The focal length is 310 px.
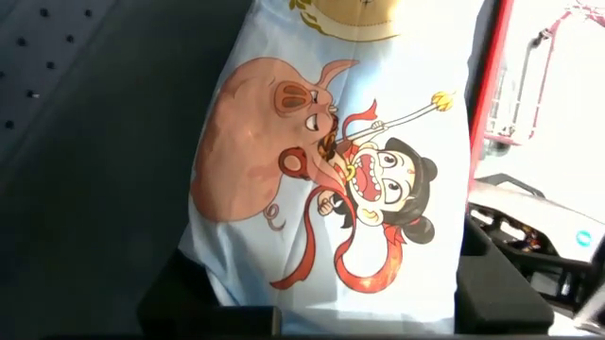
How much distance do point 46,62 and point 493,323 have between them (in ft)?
0.950

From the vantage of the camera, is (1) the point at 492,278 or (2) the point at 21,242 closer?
(1) the point at 492,278

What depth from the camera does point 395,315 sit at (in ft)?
0.221

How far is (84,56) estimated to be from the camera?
239mm

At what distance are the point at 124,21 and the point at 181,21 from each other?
46mm

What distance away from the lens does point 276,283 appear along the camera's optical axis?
71 mm

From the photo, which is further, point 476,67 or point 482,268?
point 476,67

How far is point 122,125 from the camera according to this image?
0.782ft

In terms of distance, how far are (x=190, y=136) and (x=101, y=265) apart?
108 mm

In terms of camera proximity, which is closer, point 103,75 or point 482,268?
point 482,268

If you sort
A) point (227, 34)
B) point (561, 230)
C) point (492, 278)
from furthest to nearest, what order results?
point (561, 230) → point (227, 34) → point (492, 278)

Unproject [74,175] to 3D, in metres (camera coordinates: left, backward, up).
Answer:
(0.167, -0.226, 0.000)

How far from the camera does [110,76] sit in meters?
0.247

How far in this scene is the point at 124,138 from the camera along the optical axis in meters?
0.235

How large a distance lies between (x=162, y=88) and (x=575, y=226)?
2.459ft

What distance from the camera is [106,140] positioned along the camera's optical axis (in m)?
0.235

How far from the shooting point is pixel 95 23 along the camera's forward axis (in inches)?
9.46

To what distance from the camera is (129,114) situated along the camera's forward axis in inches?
9.47

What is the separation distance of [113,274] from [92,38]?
0.182 meters

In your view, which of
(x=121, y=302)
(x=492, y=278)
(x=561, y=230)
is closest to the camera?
(x=492, y=278)

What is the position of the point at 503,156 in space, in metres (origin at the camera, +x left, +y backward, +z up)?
(-0.575, -0.872, 0.054)

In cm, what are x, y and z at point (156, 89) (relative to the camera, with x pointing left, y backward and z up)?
(11.6, -24.6, 6.9)

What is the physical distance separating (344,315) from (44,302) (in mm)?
233
